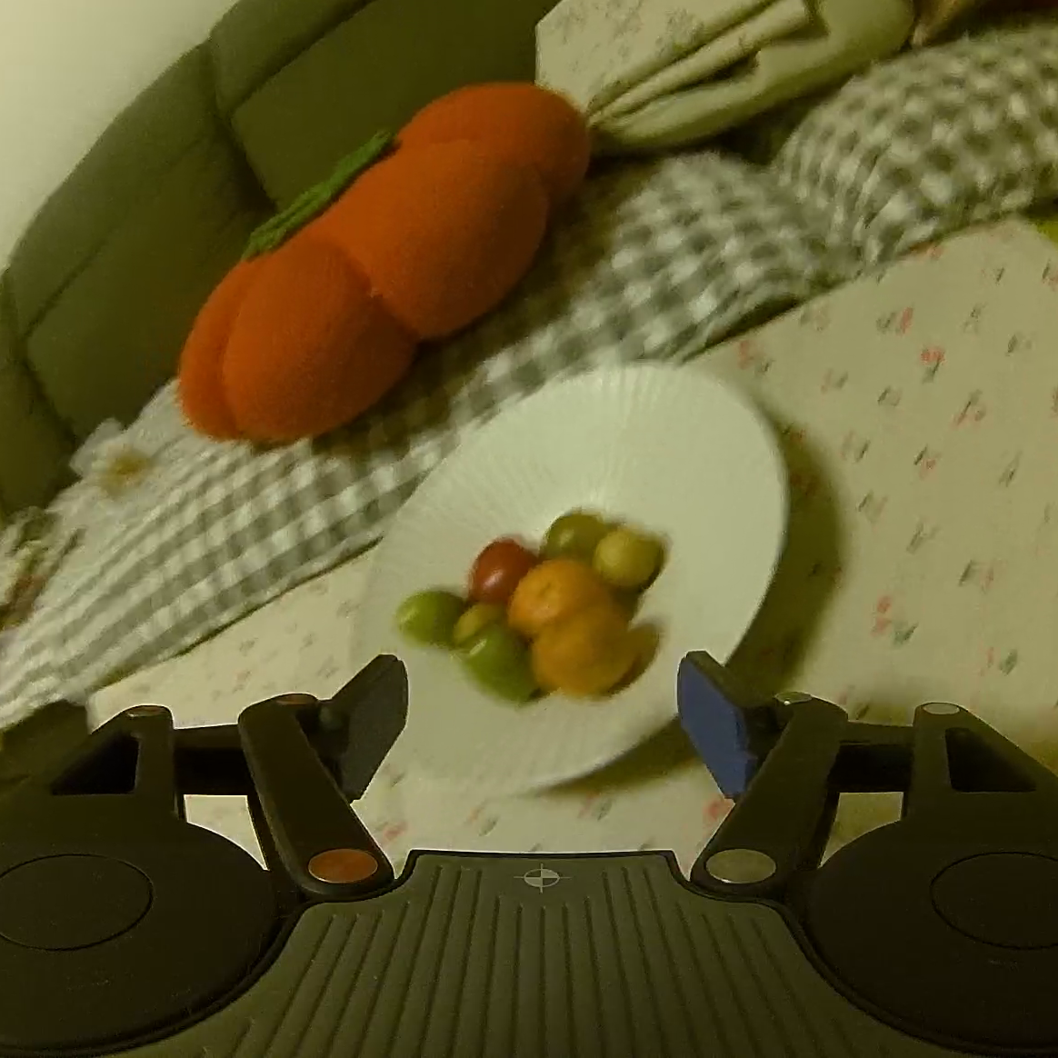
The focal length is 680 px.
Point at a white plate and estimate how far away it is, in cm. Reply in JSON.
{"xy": [661, 448], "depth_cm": 30.8}
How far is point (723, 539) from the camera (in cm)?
25.5
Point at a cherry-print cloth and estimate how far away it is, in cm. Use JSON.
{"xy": [1030, 514], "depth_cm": 20.6}
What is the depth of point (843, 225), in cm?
35.8
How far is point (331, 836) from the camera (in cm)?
6.2
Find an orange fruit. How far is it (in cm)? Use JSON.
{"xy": [554, 588], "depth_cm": 27.1}
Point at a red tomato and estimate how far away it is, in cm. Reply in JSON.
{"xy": [499, 567], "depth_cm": 30.3}
